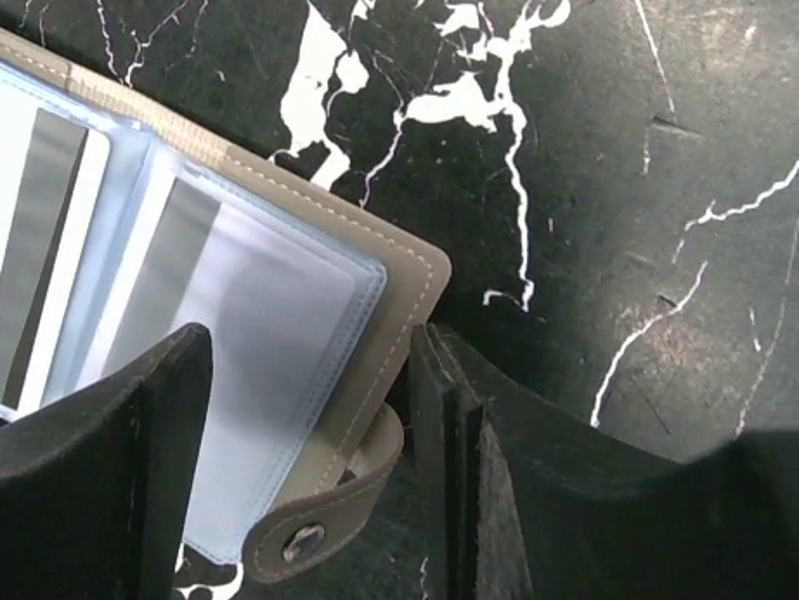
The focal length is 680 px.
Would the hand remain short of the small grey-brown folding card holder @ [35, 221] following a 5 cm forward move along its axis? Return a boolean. False
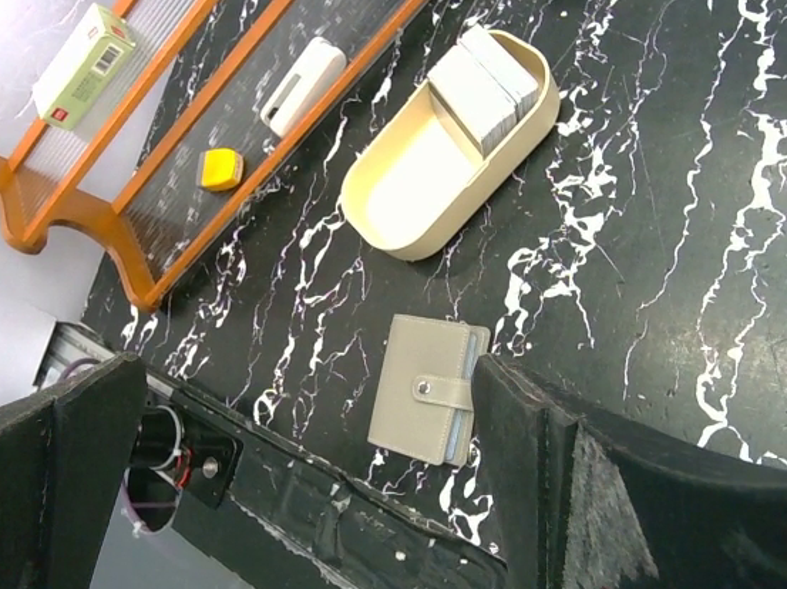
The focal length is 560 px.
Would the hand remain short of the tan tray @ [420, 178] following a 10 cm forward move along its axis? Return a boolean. True
